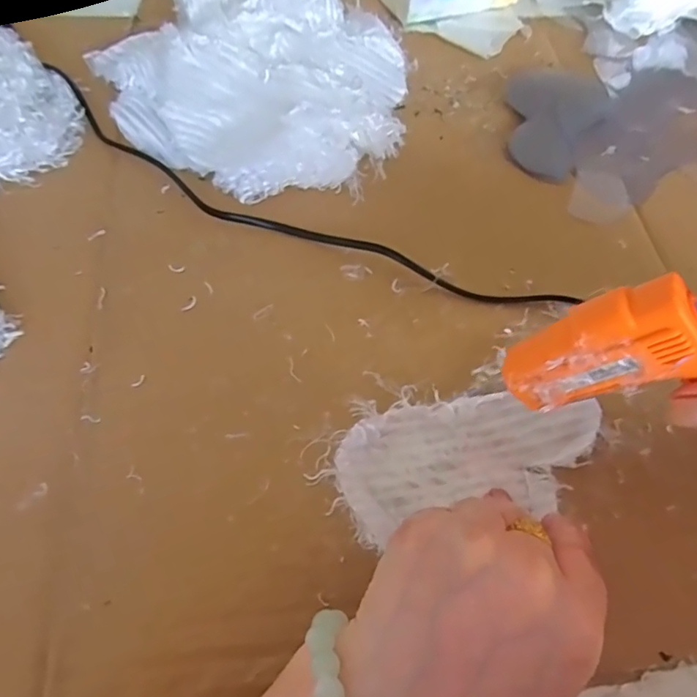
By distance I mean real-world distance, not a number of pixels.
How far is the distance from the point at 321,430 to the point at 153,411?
0.087 metres

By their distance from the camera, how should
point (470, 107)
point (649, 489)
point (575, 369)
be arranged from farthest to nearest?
1. point (470, 107)
2. point (649, 489)
3. point (575, 369)

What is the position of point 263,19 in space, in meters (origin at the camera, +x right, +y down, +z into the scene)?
(-0.061, -0.234, 0.410)

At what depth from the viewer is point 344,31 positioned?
0.433 metres

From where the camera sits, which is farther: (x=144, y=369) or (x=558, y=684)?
(x=144, y=369)

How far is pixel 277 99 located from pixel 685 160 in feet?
0.973

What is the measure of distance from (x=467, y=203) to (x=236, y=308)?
0.169 metres

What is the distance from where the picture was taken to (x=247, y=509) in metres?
0.257

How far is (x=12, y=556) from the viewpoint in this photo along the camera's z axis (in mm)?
240

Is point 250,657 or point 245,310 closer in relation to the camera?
point 250,657

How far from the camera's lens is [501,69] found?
466 mm

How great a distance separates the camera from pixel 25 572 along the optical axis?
0.237 m

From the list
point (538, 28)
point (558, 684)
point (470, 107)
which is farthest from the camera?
point (538, 28)

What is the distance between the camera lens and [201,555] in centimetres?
24.3

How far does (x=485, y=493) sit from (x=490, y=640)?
100mm

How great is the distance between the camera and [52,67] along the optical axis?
41.4cm

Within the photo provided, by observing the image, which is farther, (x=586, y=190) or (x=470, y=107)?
(x=470, y=107)

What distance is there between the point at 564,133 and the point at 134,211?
308mm

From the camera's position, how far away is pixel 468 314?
0.326 meters

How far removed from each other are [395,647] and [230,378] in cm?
16.8

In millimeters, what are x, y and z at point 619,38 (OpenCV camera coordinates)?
(241, -275, 505)

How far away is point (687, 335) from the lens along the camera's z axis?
187 mm

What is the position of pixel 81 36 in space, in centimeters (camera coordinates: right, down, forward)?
(-21.4, -25.0, 46.3)
